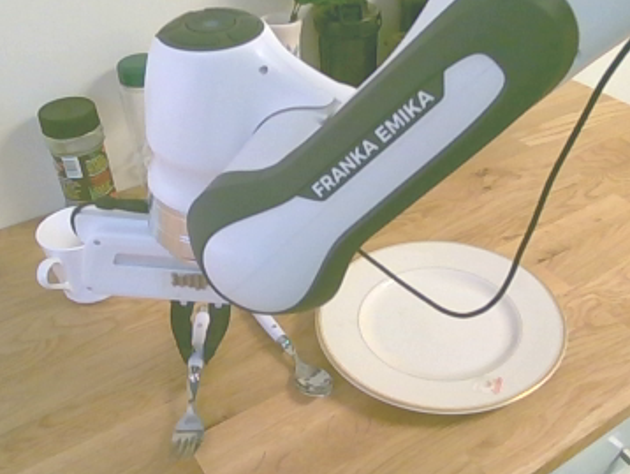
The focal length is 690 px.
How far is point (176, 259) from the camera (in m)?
0.57
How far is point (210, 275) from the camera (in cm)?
40.7
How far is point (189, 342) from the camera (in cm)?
65.0
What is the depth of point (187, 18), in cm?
45.4
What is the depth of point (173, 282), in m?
0.58
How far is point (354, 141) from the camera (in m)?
0.34
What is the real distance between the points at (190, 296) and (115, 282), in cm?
6.3
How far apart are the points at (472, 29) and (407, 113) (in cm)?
4.8
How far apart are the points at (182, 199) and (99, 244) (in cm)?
10.1
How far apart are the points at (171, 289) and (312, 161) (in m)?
0.28
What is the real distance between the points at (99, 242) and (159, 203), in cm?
7.8
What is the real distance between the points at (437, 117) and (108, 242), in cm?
32.7
